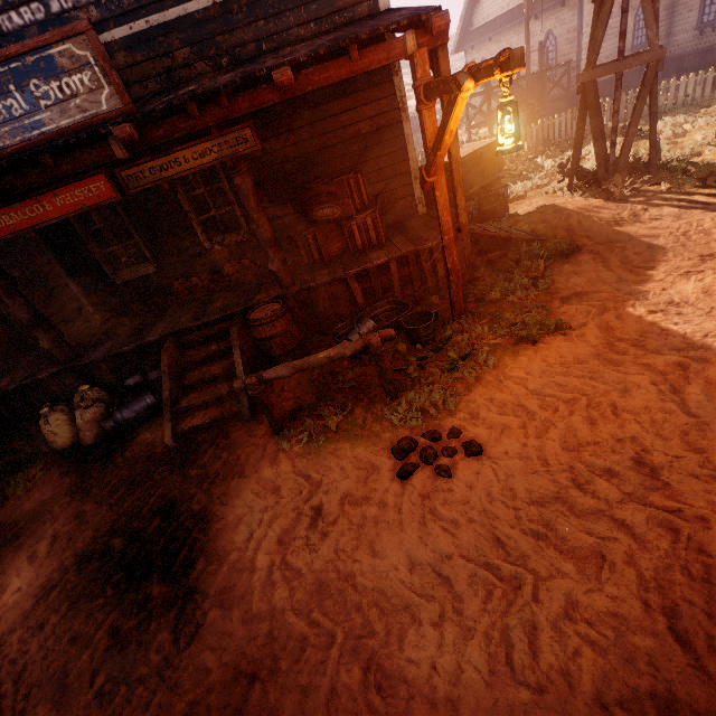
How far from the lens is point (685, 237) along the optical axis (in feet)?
18.8

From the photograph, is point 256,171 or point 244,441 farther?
point 256,171

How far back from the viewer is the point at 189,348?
247 inches

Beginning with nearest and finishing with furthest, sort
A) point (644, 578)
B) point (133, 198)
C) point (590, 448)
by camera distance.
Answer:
point (644, 578), point (590, 448), point (133, 198)

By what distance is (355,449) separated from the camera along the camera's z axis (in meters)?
4.05

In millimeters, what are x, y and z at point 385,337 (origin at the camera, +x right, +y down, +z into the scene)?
(320, -242, 4184)

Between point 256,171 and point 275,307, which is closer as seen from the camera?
point 275,307

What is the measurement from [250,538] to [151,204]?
20.6 ft

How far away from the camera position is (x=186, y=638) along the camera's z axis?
114 inches

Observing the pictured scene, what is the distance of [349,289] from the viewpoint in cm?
617

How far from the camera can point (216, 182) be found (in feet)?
22.4

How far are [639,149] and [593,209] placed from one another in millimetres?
4040

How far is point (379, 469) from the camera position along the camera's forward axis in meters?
3.74

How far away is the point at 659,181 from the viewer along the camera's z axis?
7.86 meters

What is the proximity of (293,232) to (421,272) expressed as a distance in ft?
9.17

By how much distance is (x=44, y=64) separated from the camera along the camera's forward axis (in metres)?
4.10

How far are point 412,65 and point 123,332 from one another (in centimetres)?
631

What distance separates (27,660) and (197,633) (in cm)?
167

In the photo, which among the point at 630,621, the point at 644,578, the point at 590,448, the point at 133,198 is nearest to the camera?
the point at 630,621

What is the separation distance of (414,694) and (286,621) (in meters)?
1.06

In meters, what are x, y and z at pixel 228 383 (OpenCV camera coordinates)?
(-1.95, 0.38, 5.40)

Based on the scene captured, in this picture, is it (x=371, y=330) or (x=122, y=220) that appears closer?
(x=371, y=330)

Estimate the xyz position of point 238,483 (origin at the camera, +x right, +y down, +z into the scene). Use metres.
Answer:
(-1.38, 1.45, 4.14)
